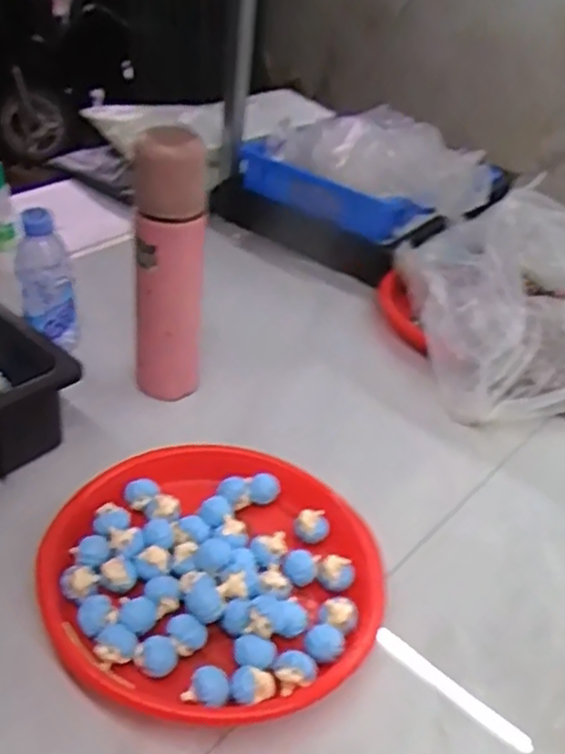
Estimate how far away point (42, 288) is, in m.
0.692
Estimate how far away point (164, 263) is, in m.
0.628
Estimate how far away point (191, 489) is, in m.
0.522
